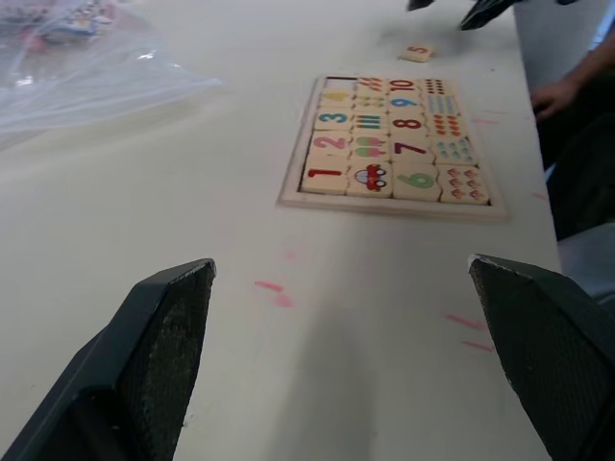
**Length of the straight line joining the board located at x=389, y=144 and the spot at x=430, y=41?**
My estimate is 25.5 centimeters.

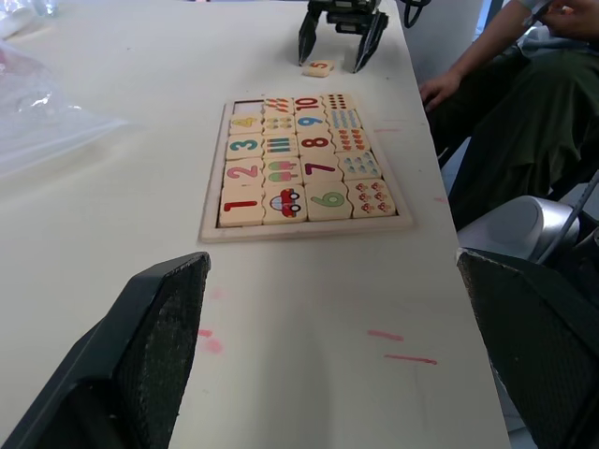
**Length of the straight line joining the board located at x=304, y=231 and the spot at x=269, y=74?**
My estimate is 26.4 centimeters.

